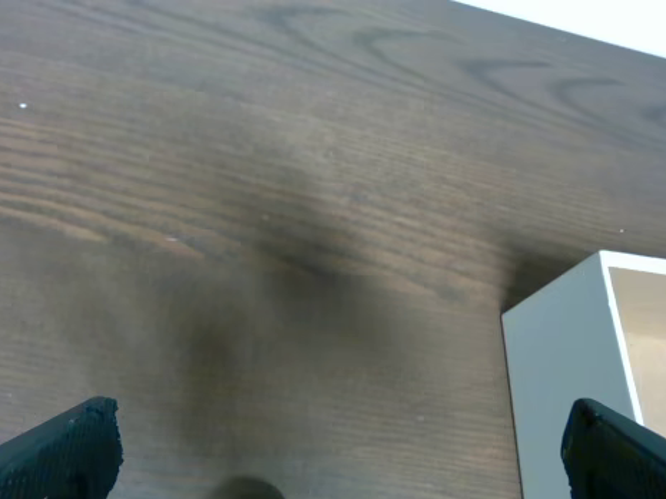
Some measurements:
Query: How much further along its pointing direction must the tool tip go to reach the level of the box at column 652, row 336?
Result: Looking down the gripper's axis, the fingertips are behind the box at column 652, row 336 by 8.5 in.
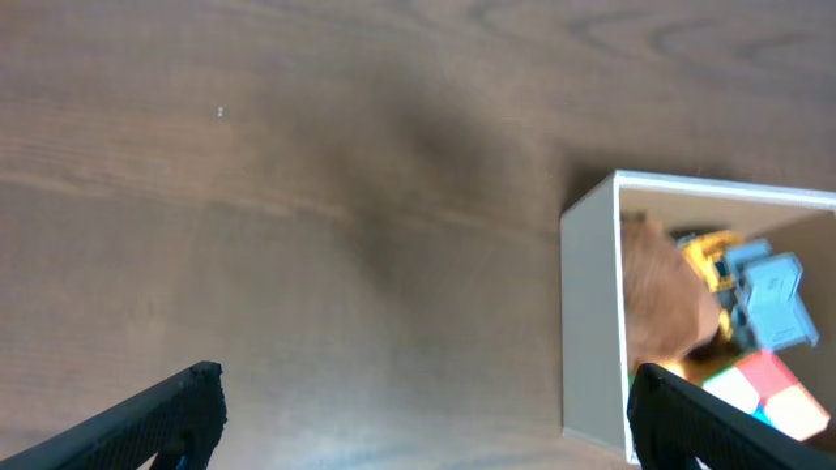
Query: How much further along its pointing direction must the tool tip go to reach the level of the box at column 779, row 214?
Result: Looking down the gripper's axis, the fingertips are behind the box at column 779, row 214 by 9.3 in.
